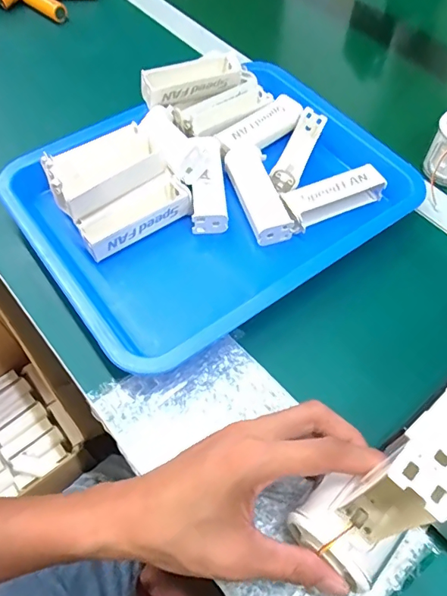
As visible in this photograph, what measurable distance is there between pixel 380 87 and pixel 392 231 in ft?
2.89

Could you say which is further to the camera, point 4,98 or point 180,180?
point 4,98

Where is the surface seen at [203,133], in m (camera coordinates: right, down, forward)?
(-0.020, -0.167, 0.472)

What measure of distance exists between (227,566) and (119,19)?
730 millimetres

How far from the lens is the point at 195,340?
1.134ft

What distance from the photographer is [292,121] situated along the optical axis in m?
0.50

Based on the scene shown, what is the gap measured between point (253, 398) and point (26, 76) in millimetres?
568

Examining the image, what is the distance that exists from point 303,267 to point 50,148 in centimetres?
26.7

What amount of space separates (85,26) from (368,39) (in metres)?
0.70

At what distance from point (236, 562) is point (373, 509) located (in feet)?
0.27

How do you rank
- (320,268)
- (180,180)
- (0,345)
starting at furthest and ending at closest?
(0,345), (180,180), (320,268)

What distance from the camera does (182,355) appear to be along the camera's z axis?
1.120ft

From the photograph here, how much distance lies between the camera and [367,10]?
103.0 cm

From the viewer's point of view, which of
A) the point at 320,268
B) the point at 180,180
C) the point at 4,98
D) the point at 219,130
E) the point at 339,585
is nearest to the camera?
the point at 339,585

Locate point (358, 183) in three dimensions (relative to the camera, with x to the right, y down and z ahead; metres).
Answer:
(0.129, -0.109, 0.444)

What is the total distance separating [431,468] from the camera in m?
0.19

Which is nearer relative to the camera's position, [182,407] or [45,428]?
[182,407]

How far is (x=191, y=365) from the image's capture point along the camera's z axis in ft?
1.20

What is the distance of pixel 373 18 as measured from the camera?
3.380 feet

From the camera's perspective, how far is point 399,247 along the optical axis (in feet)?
1.46

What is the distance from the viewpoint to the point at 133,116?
47.7cm

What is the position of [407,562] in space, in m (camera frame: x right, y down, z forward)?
(0.118, 0.170, 0.301)
